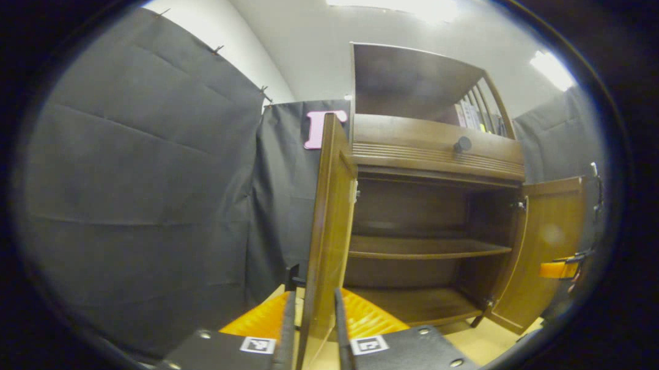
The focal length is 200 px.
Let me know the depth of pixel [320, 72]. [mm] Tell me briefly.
Depth: 2503 millimeters.

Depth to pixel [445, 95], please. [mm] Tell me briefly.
Roughly 736 millimeters from the viewpoint.

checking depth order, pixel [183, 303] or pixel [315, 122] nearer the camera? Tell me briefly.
Pixel [183, 303] is nearer.

